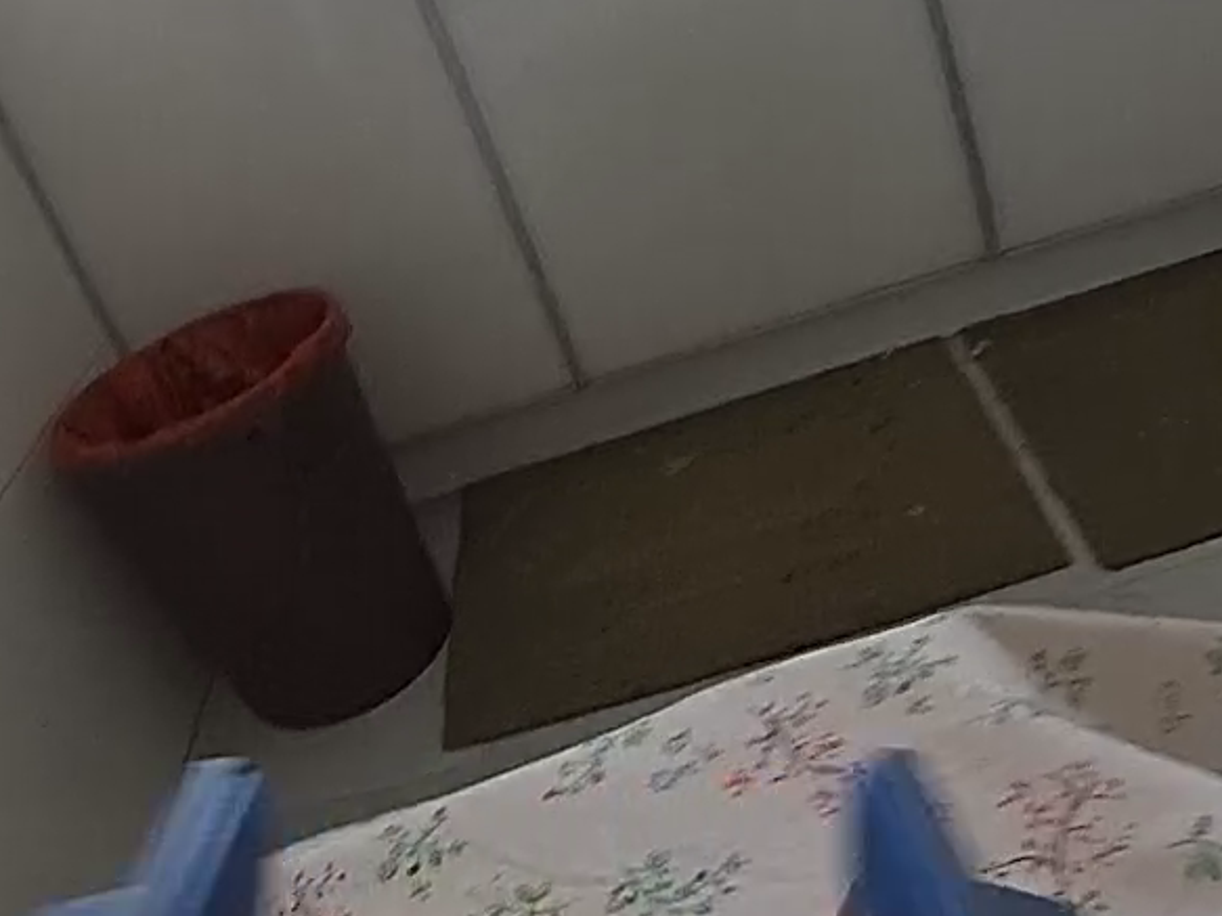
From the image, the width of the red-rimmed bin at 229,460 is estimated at 22.4 centimetres.
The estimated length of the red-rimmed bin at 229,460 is 36.8 centimetres.
